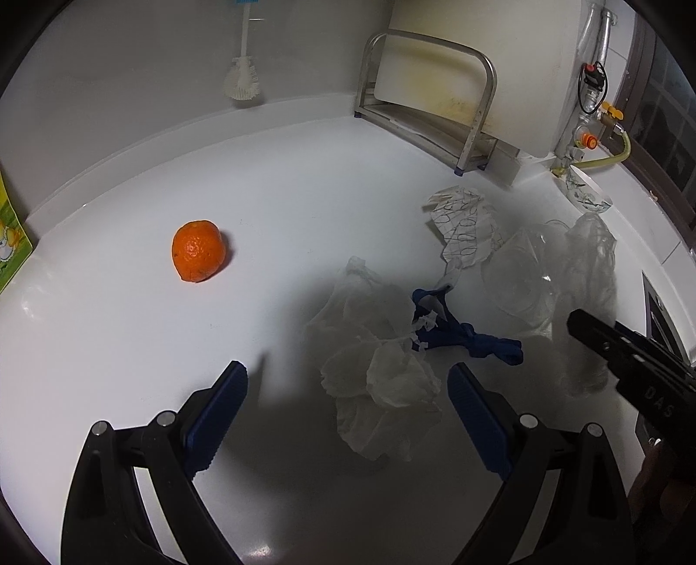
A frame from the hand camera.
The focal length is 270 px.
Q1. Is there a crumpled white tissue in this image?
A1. Yes

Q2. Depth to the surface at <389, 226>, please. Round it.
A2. Around 8 inches

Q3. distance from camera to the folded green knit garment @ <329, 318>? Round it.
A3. Can't see any folded green knit garment

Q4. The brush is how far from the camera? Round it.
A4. Around 9 inches

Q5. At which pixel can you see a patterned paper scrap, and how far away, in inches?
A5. <465, 226>, 7 inches

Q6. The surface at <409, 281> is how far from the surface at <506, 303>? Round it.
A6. Around 3 inches

